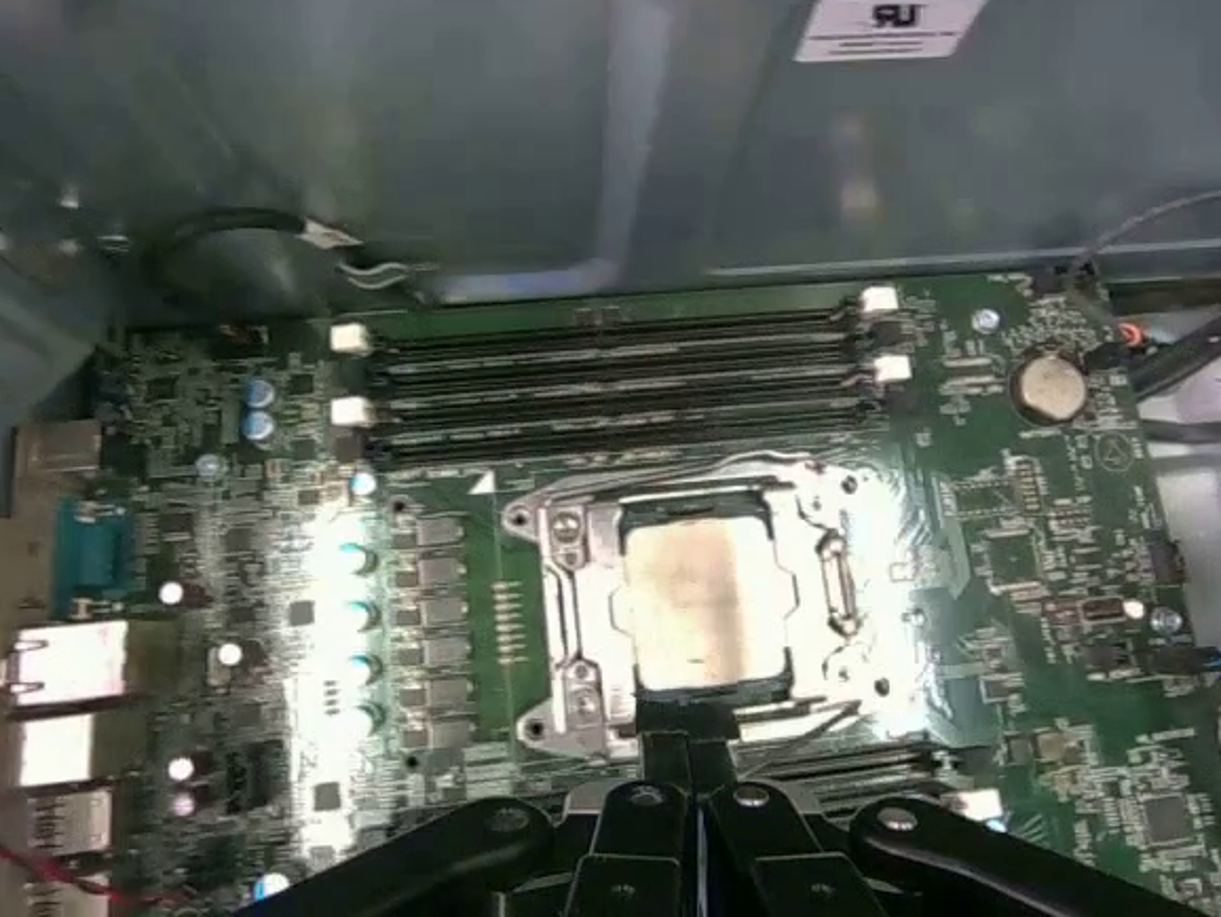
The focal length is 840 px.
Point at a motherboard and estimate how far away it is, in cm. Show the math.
Pixel: (379, 567)
Opposite edges: (28, 596), (1183, 594)
Span in pixels = sqrt((1183 - 28)**2 + (596 - 594)**2) = 1155 px
Real span ~ 31.1 cm
Depth = focal length * real span / span in pixels = 840 * 31.1 / 1155 = 22.6 cm
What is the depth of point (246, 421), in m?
0.225
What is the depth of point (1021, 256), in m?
0.259
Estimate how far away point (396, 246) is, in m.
0.217
